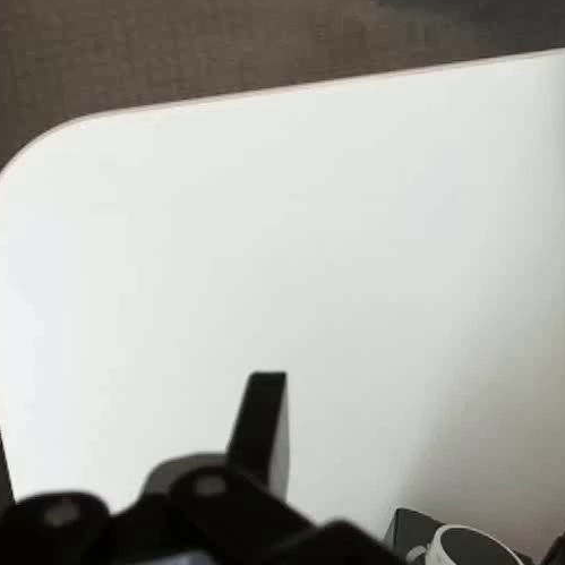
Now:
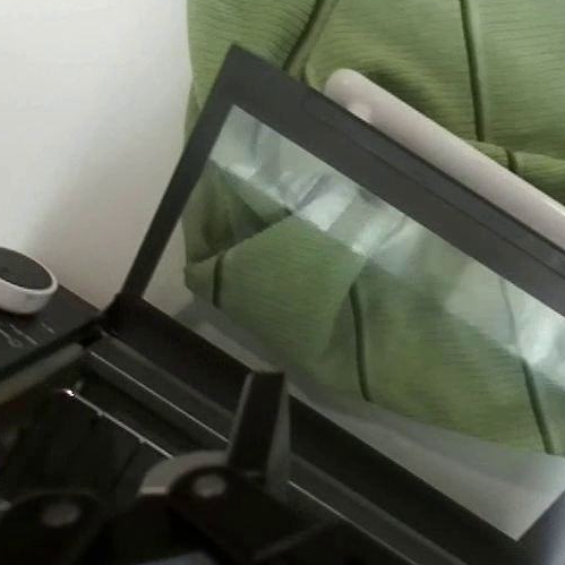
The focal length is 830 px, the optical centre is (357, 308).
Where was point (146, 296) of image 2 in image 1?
out of view
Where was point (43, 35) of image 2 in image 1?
[397, 252]
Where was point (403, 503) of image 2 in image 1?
out of view
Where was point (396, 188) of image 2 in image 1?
out of view
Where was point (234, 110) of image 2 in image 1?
out of view
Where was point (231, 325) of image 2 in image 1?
out of view
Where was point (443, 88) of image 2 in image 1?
out of view
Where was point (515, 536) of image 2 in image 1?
out of view
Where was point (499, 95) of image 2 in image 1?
out of view
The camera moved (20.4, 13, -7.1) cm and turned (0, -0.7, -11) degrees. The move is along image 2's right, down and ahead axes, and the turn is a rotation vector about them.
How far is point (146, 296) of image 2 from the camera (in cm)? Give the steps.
Match in image 1: out of view, so can't triangulate
Depth by eye ≈ 44.4 cm
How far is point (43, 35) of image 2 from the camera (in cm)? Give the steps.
Match in image 1: (397, 252)
Lens distortion: small
Without the rotation = (397, 252) rotated by (0, 0.7, 11) degrees = (417, 262)
Shift in x = 417 - 43 = 374 px
Pixels from centre = 417 - 357 = 60 px
Depth = (focal length × move right - pixels from centre × move ahead) / shift = (830 × 20.4 - 60 × (-7.1)) / 374 = (16932 - (-426)) / 374 = 17358 / 374 = 46.4 cm
